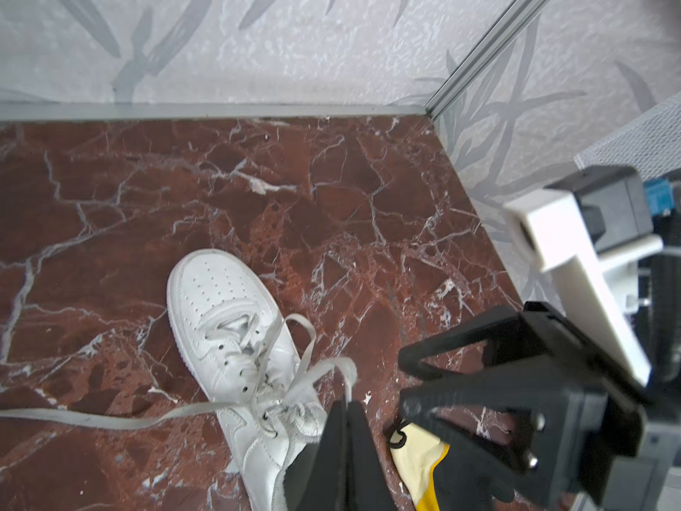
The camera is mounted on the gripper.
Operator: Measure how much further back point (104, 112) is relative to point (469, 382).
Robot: 195 millimeters
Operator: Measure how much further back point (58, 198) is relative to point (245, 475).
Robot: 68 millimeters
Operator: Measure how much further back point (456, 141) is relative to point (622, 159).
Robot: 256 millimeters
